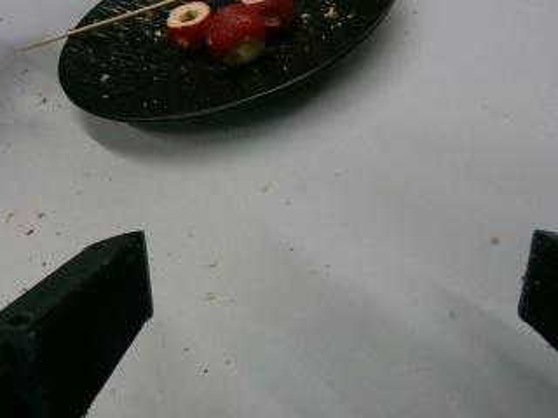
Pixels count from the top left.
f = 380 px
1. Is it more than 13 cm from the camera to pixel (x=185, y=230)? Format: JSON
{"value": true}
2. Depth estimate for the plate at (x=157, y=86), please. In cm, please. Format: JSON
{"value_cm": 20.9}
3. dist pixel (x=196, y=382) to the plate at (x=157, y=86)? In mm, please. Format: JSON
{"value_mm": 155}
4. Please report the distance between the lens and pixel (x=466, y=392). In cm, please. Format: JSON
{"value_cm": 10.3}
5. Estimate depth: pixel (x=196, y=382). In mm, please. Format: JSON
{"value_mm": 124}
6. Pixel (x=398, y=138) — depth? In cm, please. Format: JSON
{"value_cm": 16.3}
